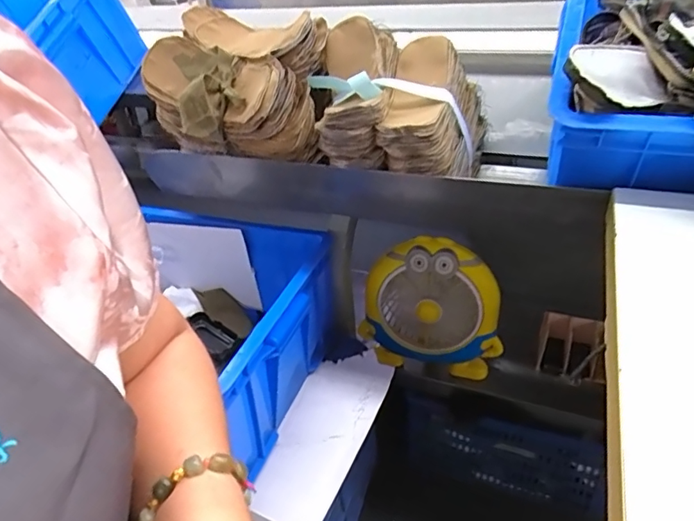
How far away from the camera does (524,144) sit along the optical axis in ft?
2.39

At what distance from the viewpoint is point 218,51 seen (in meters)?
0.62

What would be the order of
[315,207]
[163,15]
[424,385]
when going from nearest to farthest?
[315,207], [424,385], [163,15]

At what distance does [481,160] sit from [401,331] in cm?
38.6

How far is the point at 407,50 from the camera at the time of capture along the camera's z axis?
0.66m

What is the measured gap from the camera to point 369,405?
752 mm

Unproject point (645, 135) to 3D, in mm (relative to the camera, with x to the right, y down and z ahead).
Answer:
(271, -114, 452)

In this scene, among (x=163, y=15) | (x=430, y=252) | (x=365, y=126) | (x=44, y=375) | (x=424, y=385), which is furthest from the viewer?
(x=163, y=15)

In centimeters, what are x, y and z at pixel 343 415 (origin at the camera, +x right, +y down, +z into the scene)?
(-0.5, 22.9, 73.5)

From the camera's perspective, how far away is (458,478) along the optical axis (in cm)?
104.0

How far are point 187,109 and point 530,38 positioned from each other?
1.921 ft

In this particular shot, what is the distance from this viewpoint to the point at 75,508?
202 millimetres

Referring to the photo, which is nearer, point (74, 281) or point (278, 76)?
point (74, 281)

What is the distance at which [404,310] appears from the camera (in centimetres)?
95.7

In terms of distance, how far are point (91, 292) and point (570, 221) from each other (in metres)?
0.51

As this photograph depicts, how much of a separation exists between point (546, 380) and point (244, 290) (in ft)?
1.91

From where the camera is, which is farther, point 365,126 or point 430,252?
point 430,252

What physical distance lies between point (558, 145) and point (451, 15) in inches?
18.43

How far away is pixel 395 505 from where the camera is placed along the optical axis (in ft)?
3.35

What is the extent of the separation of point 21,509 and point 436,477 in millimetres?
986

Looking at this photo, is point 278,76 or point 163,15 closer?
point 278,76

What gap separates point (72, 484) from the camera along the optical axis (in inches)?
8.02

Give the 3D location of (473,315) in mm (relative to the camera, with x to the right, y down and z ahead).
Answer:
(225, 98, 887)
